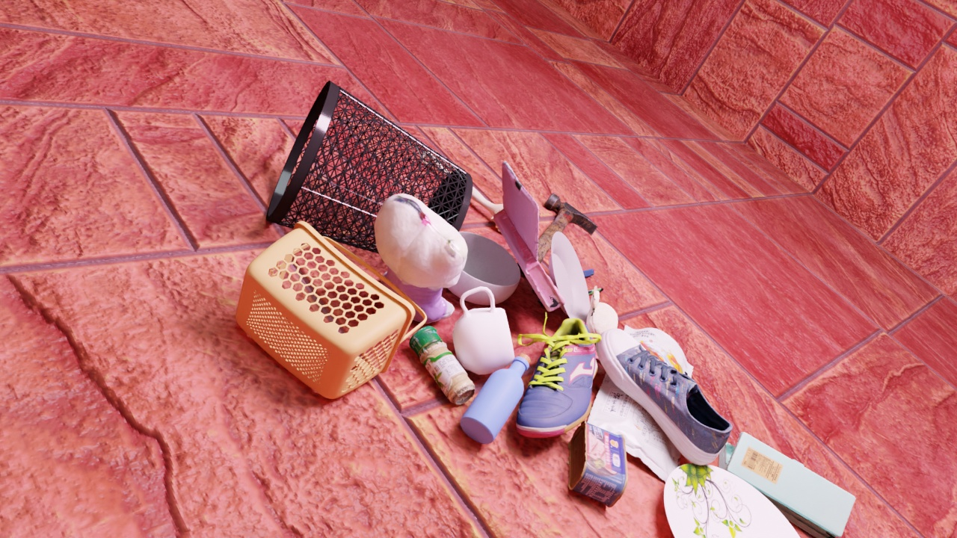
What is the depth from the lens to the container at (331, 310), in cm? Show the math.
Opposite edges: (255, 257), (386, 368)
Physical size parallel to the image plane ≈ 20.7 cm
Size in pixels = √((386 - 255)² + (368 - 257)²) = 172 px
Focal length ≈ 690 px
Distance = focal length × physical size / size in pixels = 690 × 20.7 / 172 = 83.0 cm
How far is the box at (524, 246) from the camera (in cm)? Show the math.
Opposite edges: (503, 162), (554, 310)
Physical size parallel to the image plane ≈ 24.5 cm
Size in pixels = √((554 - 503)² + (310 - 162)²) = 157 px
Distance = focal length × physical size / size in pixels = 690 × 24.5 / 157 = 107.7 cm
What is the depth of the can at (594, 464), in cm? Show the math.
Opposite edges: (597, 427), (597, 501)
Physical size parallel to the image plane ≈ 9.5 cm
Size in pixels = 501 - 427 = 74 px
Distance = focal length × physical size / size in pixels = 690 × 9.5 / 74 = 88.6 cm
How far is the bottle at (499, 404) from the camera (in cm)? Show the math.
Opposite edges: (526, 355), (470, 438)
Physical size parallel to the image plane ≈ 12.6 cm
Size in pixels = √((526 - 470)² + (438 - 355)²) = 100 px
Distance = focal length × physical size / size in pixels = 690 × 12.6 / 100 = 86.9 cm
